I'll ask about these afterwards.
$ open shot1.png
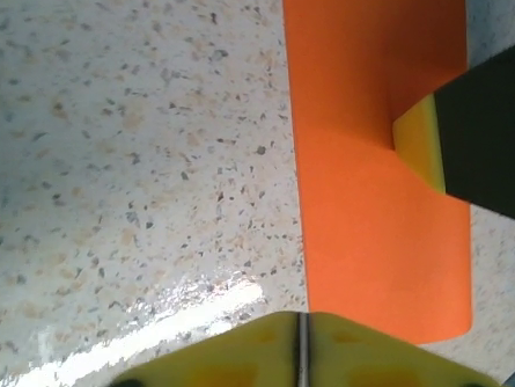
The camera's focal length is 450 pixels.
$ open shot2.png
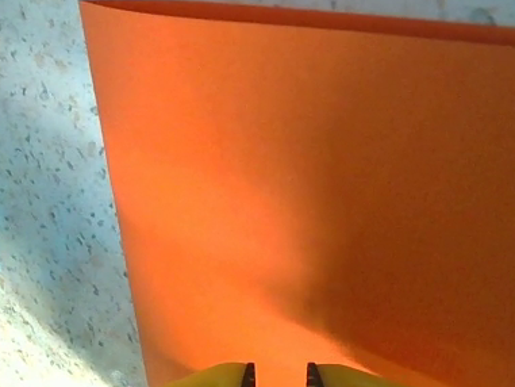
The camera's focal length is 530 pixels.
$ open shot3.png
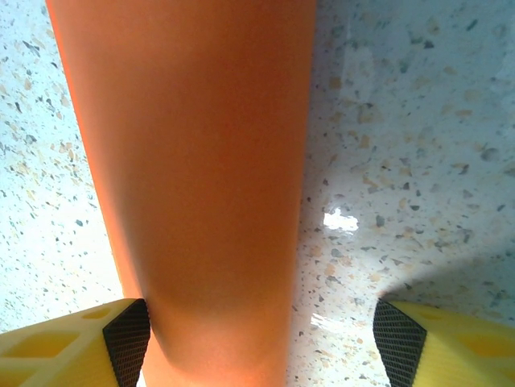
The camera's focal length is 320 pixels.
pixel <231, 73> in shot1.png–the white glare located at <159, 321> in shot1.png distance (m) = 0.086
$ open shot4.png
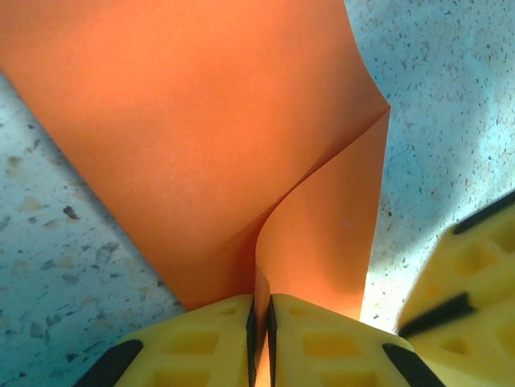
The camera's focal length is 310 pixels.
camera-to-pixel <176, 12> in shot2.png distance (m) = 0.097
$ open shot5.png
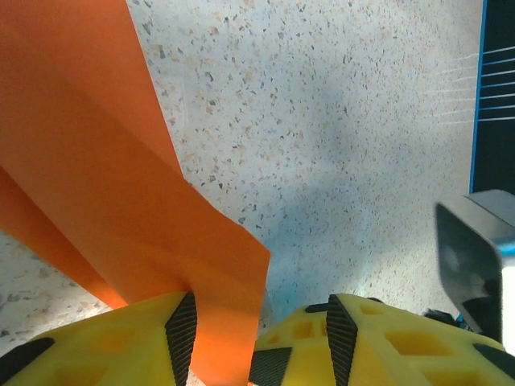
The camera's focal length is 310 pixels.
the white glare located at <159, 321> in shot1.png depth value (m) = 0.152
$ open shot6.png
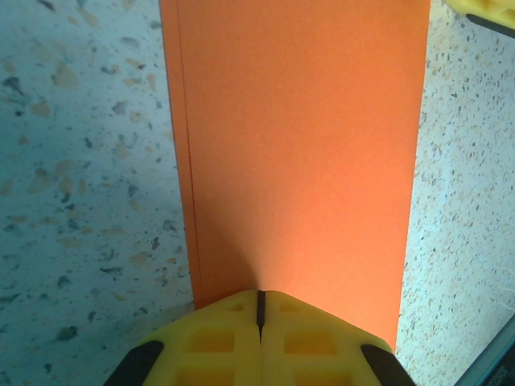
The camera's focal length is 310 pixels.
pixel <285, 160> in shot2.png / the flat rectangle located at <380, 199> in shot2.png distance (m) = 0.018
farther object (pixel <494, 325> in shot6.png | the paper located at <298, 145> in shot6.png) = pixel <494, 325> in shot6.png
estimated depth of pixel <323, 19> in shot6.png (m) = 0.084
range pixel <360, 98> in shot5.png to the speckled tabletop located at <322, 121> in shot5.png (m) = 0.052
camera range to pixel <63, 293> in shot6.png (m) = 0.063
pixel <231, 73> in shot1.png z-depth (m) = 0.154
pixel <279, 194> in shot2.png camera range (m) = 0.095
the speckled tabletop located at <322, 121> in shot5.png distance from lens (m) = 0.189
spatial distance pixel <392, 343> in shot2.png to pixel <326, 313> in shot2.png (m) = 0.013
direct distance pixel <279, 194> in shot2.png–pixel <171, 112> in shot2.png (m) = 0.028
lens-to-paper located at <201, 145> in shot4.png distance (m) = 0.083
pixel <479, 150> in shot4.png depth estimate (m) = 0.159
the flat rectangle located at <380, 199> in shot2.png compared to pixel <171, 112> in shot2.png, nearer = flat rectangle located at <380, 199> in shot2.png
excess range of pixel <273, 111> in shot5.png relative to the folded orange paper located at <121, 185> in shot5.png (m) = 0.059
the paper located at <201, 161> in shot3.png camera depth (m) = 0.067
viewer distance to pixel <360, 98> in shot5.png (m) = 0.221
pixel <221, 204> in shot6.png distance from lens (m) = 0.079
